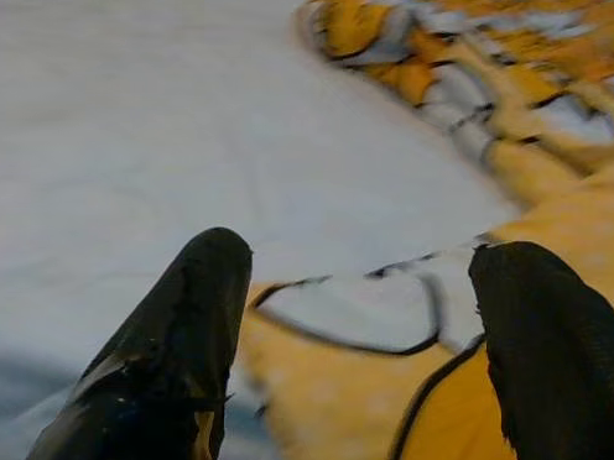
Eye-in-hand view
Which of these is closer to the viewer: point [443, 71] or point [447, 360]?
point [447, 360]
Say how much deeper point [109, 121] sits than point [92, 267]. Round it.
0.15 metres
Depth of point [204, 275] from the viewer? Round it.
0.08 metres
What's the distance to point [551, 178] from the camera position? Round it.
0.41 metres
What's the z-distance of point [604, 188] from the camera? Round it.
0.35 metres
